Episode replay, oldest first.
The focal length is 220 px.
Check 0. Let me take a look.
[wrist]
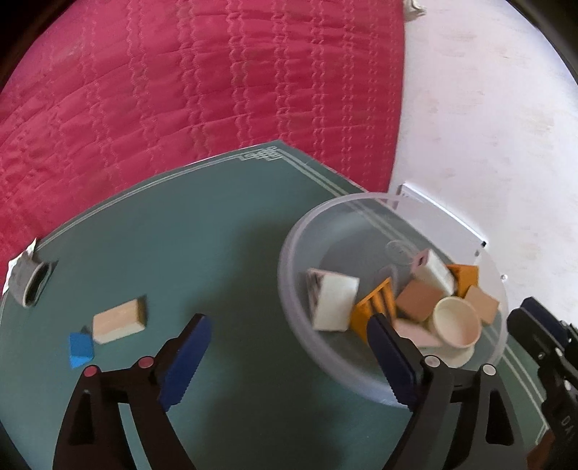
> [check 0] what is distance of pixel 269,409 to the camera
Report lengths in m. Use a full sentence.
Pixel 269,409 sits 0.125m from the camera.
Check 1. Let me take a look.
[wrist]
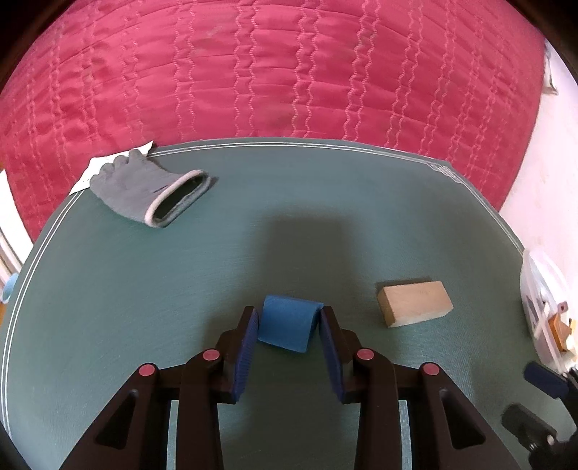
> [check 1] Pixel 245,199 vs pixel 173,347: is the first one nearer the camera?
No
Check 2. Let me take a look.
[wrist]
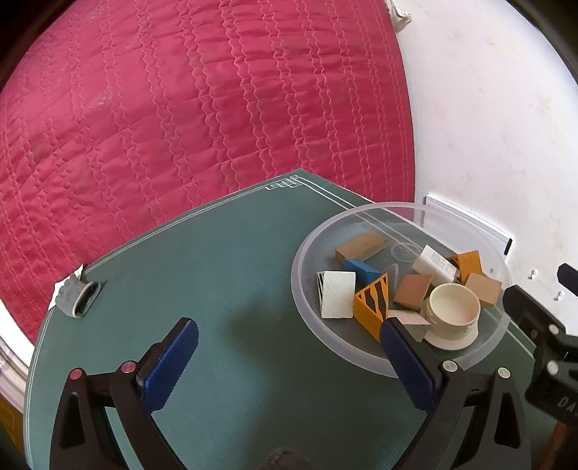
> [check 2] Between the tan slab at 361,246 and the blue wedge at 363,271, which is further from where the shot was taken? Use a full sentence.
Comparing the blue wedge at 363,271 with the tan slab at 361,246, the object at greater depth is the tan slab.
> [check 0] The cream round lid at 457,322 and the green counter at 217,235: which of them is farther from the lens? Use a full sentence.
Given the cream round lid at 457,322 and the green counter at 217,235, the farther one from the lens is the green counter.
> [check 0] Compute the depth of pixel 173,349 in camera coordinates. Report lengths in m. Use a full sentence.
From the lens, pixel 173,349 is about 0.076m away.
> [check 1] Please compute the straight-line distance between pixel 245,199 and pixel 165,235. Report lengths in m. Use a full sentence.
The distance from pixel 245,199 to pixel 165,235 is 0.087m.
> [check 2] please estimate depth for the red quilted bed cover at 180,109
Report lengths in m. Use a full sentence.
The distance between the lens and the red quilted bed cover at 180,109 is 0.372m.
